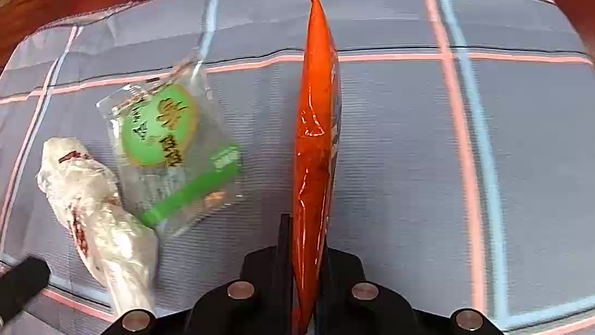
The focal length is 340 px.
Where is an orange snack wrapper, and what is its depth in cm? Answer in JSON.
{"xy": [319, 114], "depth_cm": 9.6}
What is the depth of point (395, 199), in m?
0.155
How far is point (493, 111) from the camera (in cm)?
16.5
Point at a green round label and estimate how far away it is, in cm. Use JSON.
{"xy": [161, 123], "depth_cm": 16.9}
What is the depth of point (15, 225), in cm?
18.7
